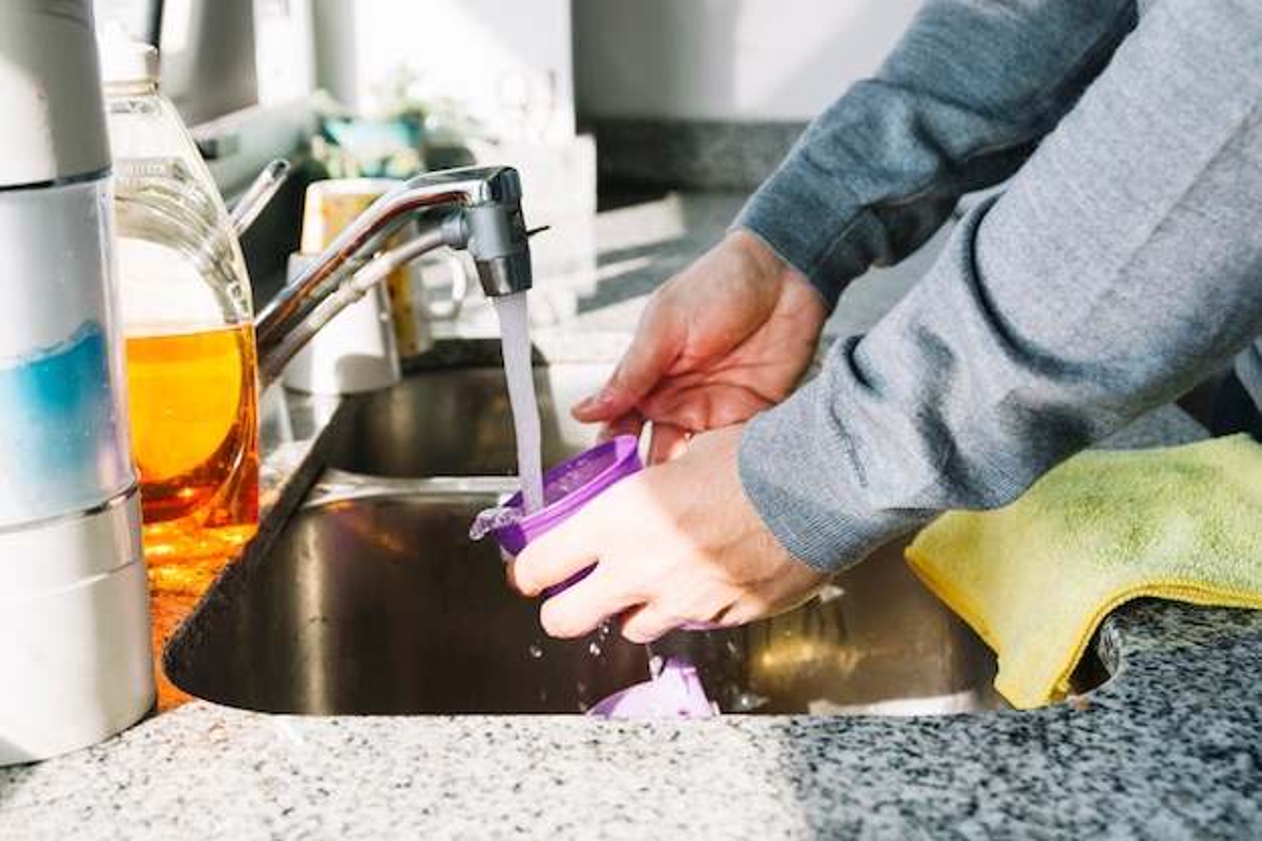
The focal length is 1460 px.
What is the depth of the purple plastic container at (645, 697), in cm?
91.1
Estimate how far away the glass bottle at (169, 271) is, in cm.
90.6
